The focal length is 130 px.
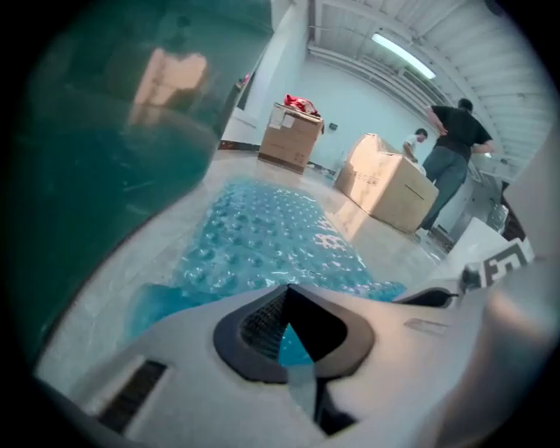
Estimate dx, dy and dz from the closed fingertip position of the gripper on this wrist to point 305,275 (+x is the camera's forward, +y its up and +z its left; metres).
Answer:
(0.117, -0.043, -0.029)

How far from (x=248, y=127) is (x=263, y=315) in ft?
5.773

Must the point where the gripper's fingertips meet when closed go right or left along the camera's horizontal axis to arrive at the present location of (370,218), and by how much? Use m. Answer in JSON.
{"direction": "right", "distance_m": 0.541}

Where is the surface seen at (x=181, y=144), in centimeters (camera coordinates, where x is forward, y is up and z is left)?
(19.3, 15.0, 20.1)

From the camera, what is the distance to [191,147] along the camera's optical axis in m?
0.229

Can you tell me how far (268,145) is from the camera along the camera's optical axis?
1.093 metres

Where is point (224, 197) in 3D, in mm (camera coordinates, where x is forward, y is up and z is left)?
(364, 74, 180)

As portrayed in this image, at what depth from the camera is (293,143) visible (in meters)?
1.071

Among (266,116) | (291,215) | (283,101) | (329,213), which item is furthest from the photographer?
(266,116)

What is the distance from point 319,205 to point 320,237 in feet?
0.924

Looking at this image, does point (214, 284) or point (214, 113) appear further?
point (214, 113)

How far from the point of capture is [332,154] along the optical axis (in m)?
2.793

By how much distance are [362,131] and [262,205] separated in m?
3.406

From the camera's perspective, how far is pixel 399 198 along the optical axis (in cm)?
73.7

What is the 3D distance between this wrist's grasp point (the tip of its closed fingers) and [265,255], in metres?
0.135

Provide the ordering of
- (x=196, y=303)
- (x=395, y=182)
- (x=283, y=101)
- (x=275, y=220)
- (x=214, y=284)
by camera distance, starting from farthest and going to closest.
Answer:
(x=283, y=101) → (x=395, y=182) → (x=275, y=220) → (x=214, y=284) → (x=196, y=303)

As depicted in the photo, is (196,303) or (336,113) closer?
(196,303)

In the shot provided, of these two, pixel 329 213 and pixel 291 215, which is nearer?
pixel 291 215

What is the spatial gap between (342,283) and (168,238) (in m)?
0.333

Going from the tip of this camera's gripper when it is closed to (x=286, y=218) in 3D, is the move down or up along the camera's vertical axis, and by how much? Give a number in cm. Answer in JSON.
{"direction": "up", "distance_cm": 6.5}

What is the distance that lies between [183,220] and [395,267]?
2.026 feet

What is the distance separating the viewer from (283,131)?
1.020 meters

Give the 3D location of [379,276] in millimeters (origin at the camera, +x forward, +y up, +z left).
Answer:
(290, -145, -248)

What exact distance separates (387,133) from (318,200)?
3432 millimetres

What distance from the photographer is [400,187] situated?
703 mm

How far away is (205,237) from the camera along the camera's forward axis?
0.218 meters

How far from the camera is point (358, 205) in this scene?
3.115 feet
